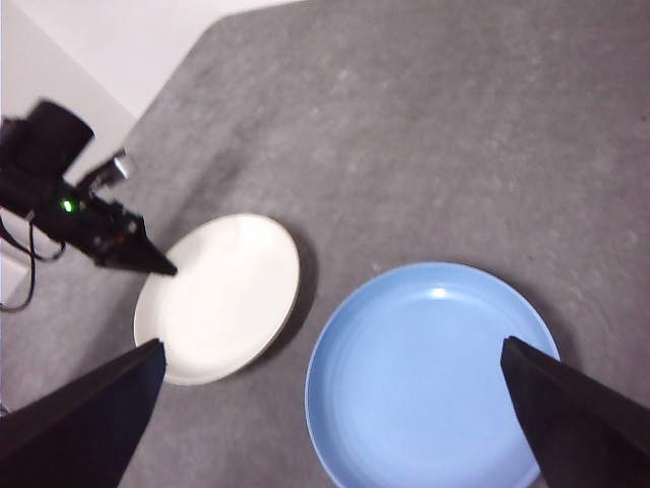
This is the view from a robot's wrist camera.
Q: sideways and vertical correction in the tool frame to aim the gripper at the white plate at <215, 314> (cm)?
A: Aligning the claw with the white plate at <215, 314> in the gripper's frame takes 13.0cm to the left and 18.6cm down.
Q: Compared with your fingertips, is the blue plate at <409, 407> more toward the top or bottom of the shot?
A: The blue plate at <409, 407> is nearer the bottom of the shot than the fingertips.
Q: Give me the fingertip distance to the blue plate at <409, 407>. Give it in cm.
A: From the fingertips, the distance to the blue plate at <409, 407> comes to 27.3cm.
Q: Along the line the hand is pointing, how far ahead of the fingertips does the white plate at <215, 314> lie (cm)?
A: To be level with the white plate at <215, 314>, the gripper must still advance 34.0cm.
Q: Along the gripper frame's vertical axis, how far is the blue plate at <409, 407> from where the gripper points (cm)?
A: For the arm to point straight at the blue plate at <409, 407>, its up/down shift in the end effector's frame is 18.4cm down.
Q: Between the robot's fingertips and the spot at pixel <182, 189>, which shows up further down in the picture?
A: The robot's fingertips are further down in the picture.
